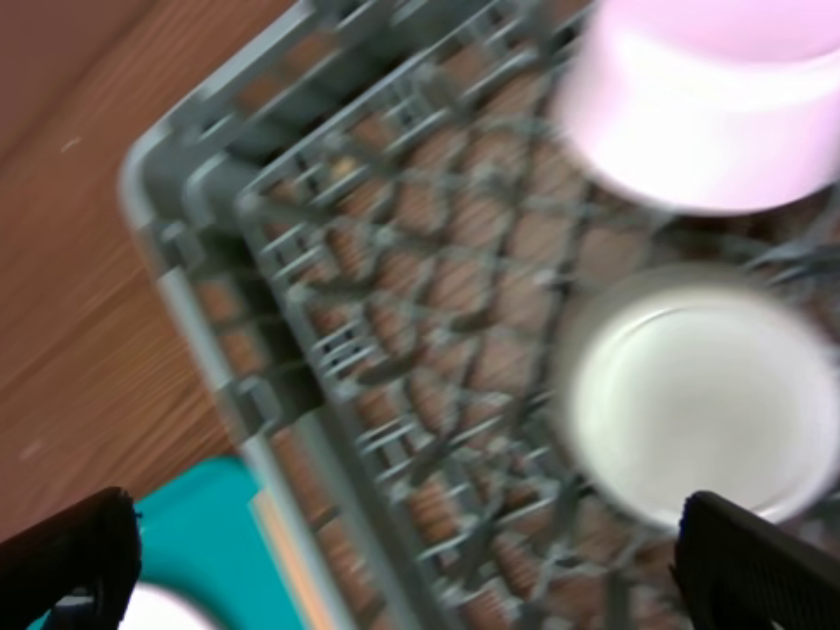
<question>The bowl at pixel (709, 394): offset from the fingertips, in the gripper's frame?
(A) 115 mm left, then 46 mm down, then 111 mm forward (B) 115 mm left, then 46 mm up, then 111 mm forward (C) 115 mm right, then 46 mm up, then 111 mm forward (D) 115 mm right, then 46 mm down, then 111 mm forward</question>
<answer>(D) 115 mm right, then 46 mm down, then 111 mm forward</answer>
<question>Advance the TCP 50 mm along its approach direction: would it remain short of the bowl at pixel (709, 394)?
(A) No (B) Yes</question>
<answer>(B) Yes</answer>
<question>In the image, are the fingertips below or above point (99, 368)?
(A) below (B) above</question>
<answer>(A) below</answer>
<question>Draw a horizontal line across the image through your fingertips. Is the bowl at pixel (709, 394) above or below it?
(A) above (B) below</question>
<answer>(A) above</answer>
